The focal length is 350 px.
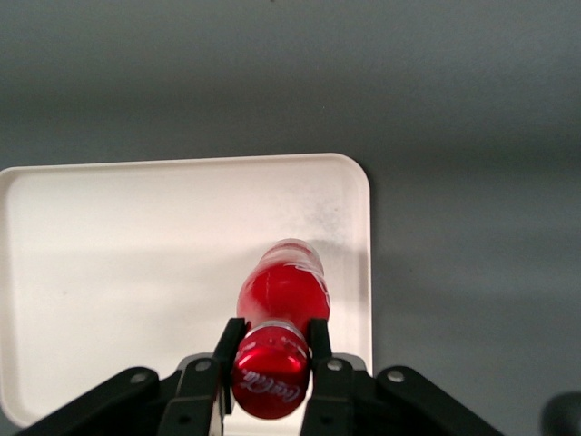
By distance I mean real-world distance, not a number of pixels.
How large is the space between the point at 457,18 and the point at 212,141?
0.24 meters

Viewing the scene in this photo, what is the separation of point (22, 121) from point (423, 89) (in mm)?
379

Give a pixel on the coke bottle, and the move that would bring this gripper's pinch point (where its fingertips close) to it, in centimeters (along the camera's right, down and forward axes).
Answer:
[282,292], offset (0.4, -1.9, 0.8)

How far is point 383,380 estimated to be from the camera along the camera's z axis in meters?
0.10

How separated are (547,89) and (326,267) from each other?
245 mm

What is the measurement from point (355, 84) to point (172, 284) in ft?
0.82

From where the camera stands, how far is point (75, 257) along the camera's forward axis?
338 millimetres

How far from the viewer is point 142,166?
0.33m

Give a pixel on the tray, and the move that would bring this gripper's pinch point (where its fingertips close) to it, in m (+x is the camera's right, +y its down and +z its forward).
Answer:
(136,272), offset (-0.142, -0.001, 0.179)

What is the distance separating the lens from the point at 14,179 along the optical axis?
34.0cm

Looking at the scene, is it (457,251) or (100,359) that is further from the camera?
(100,359)

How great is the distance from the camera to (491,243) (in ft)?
1.01

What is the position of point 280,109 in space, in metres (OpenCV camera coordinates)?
(-0.012, -0.099, 0.316)

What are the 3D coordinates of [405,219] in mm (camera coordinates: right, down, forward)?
(99, 1, 313)

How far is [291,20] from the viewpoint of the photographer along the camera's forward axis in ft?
1.02

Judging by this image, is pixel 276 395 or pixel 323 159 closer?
pixel 276 395

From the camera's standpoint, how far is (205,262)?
328mm

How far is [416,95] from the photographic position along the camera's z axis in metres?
0.31

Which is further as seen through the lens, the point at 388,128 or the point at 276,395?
the point at 388,128
